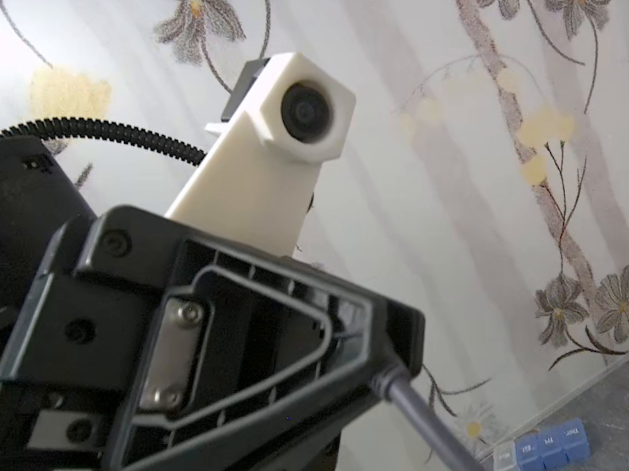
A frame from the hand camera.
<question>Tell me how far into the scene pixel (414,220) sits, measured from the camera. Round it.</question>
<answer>59 centimetres from the camera.</answer>
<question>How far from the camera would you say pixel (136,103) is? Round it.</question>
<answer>Its depth is about 58 centimetres.</answer>
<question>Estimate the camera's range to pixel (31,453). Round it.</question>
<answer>It's roughly 14 centimetres from the lens.</answer>
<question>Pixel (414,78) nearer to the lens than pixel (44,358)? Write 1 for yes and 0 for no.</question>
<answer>0</answer>
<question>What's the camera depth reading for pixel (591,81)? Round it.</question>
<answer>Roughly 55 centimetres.</answer>
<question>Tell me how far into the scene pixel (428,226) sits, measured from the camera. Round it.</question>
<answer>I'd estimate 59 centimetres.</answer>
